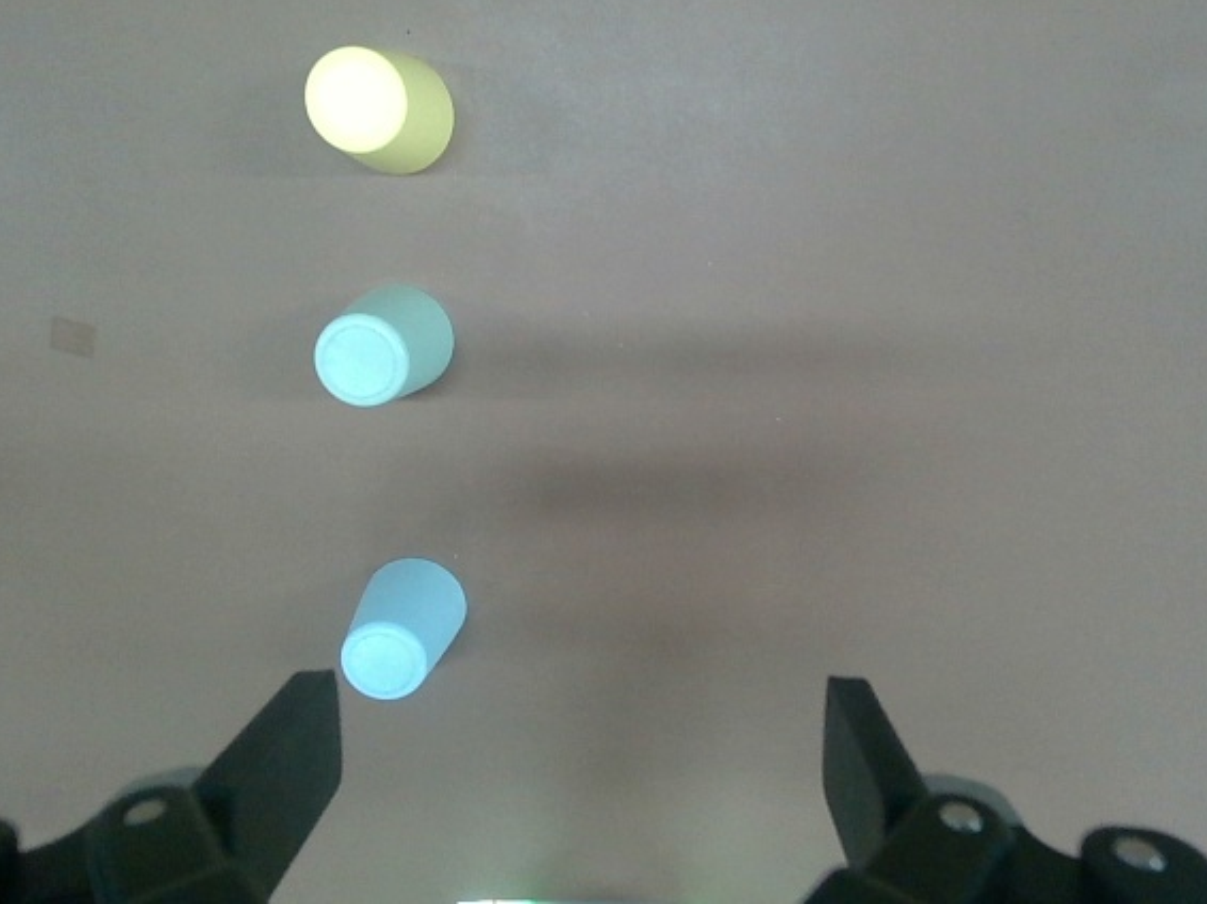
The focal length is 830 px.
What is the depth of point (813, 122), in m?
0.542
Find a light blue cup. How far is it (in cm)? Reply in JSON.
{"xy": [406, 627], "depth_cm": 53.5}
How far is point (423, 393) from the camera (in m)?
0.580
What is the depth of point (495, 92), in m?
0.534
